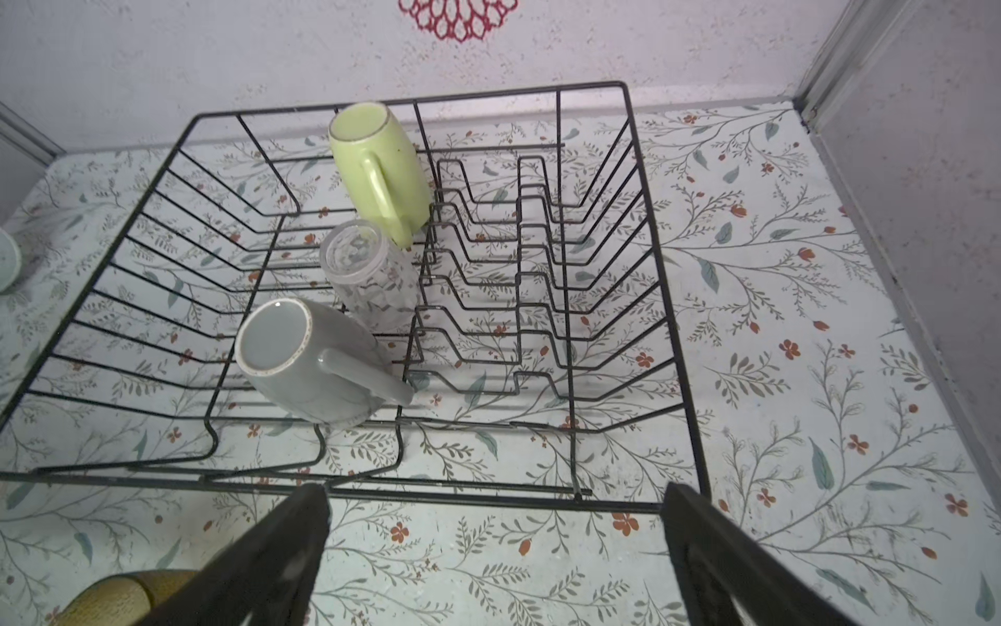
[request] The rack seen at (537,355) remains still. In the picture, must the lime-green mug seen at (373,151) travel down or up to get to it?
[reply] down
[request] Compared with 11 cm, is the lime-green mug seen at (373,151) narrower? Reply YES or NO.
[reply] YES
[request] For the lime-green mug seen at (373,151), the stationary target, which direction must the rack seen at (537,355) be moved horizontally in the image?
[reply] left
